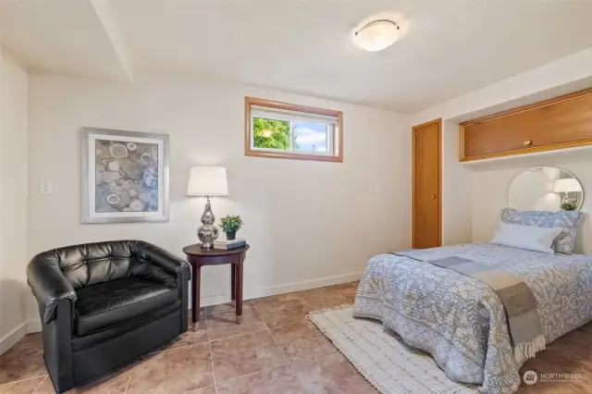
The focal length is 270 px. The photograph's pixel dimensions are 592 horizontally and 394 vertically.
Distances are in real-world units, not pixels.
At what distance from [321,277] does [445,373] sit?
1.82 metres

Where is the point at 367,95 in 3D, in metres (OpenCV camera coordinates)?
(0.87, -1.23, 3.26)

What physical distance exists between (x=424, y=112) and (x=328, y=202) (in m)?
1.91

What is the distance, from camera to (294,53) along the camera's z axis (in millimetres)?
2299

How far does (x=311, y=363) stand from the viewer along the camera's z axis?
1829 mm

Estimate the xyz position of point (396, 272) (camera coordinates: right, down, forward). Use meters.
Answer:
(0.81, 0.61, 2.16)

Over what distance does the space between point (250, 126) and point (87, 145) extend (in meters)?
1.52

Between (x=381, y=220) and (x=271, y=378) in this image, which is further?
(x=381, y=220)

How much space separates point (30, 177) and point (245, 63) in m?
2.08

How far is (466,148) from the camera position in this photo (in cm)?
352

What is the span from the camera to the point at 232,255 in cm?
235

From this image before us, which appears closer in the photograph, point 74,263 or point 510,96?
point 74,263

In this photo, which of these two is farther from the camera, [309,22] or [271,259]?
[271,259]

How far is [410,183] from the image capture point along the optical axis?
3.98 metres

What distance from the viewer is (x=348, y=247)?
140 inches

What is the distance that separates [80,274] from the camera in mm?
2059

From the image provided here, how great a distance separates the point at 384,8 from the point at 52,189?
298 centimetres

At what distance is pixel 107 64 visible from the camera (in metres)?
2.18

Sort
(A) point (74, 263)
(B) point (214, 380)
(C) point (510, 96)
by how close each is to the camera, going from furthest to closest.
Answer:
(C) point (510, 96)
(A) point (74, 263)
(B) point (214, 380)

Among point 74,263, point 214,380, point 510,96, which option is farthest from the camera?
point 510,96

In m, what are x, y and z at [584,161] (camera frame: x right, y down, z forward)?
(2.92, -0.36, 2.72)

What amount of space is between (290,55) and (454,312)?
2.30 metres

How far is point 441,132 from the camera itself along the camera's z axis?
3.53m
